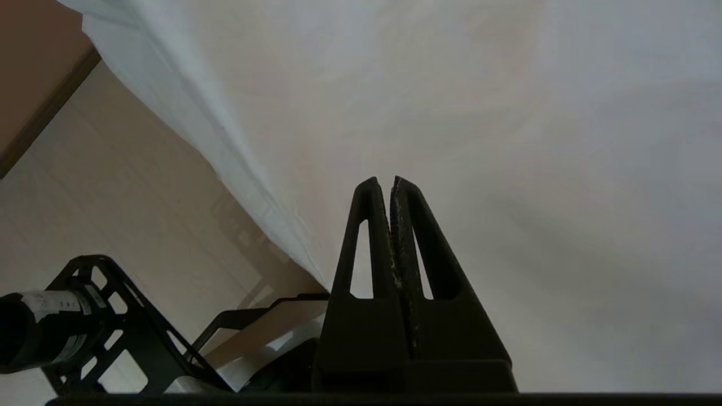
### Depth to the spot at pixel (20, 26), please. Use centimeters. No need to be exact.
The camera is 109 cm from the spot at pixel (20, 26).

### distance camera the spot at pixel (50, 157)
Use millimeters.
The camera is 1285 mm from the spot at pixel (50, 157).

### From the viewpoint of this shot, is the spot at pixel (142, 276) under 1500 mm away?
yes

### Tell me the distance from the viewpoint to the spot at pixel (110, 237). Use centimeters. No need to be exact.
Looks like 113 cm.

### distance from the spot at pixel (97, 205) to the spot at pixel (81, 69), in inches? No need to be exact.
approx 19 in

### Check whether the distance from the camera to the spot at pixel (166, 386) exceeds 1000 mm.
no

